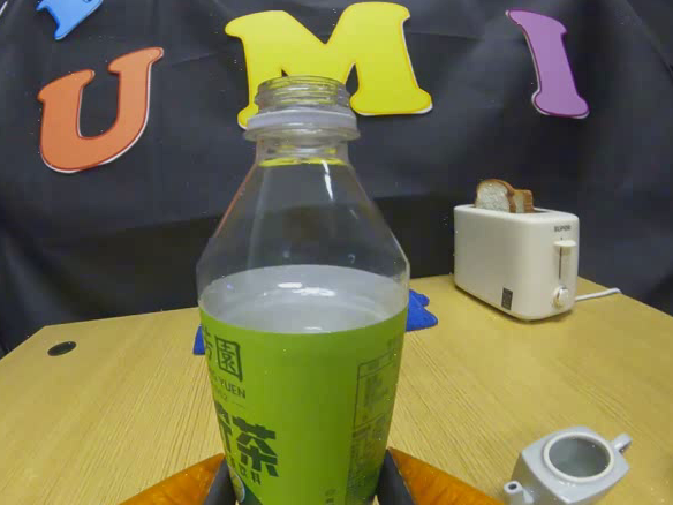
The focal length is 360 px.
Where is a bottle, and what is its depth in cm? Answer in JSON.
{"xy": [303, 265], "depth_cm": 8.4}
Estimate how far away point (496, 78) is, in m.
0.473
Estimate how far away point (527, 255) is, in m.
0.379
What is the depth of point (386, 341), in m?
0.091
